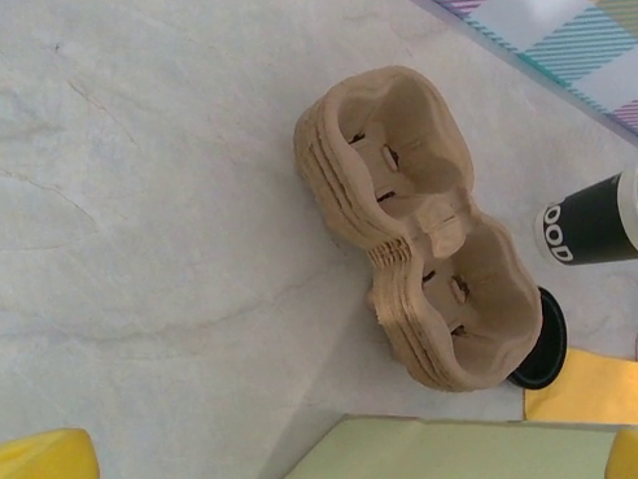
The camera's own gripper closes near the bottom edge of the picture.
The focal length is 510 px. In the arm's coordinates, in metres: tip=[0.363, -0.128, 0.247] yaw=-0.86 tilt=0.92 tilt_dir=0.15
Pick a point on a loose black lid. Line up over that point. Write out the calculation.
Loose black lid: at (549, 343)
Going straight down, the gripper lands at: (110, 431)
Error right in the picture ≈ 0.352 m
Error up in the picture ≈ 0.067 m
Picture right, in the arm's axes = (cos(yaw), sin(yaw)) = (cos(-0.86), sin(-0.86)) = (0.652, -0.758)
Picture up, in the arm's axes = (-sin(yaw), cos(yaw)) = (0.758, 0.652)
Move = error right × picture right + error up × picture up = 0.352 × (0.652, -0.758) + 0.067 × (0.758, 0.652) = (0.280, -0.223) m
Target = tip + move = (0.363, -0.128) + (0.280, -0.223) = (0.643, -0.351) m
Length of the move = √(0.280² + (-0.223)²) = 0.358 m
Lined up before moving (within 0.02 m)? 0.358 ≥ 0.02, so no
